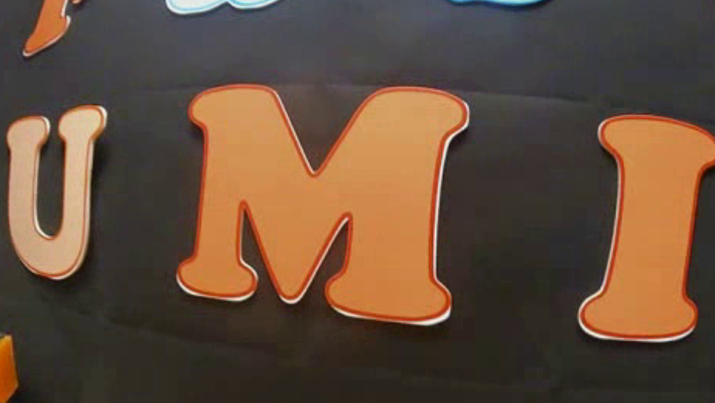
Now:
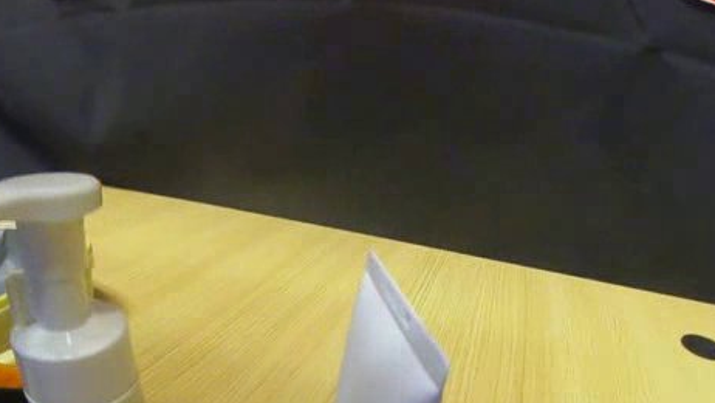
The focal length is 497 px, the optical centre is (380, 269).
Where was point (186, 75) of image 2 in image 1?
[167, 393]
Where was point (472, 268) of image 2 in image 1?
out of view
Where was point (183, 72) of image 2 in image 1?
[164, 390]
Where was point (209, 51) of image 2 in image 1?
[186, 378]
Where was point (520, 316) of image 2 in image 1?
out of view
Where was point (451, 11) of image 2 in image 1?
[390, 370]
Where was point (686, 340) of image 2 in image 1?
out of view
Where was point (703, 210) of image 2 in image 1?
out of view
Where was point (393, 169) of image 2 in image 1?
out of view
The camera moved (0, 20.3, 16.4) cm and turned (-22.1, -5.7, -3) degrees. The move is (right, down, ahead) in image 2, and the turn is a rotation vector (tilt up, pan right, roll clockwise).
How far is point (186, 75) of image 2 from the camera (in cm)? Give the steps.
Match in image 1: (167, 393)
Lens distortion: too large to triangulate
Estimated depth: about 55.8 cm
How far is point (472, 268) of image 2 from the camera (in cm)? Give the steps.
Match in image 1: out of view, so can't triangulate
Estimated depth: about 55.5 cm
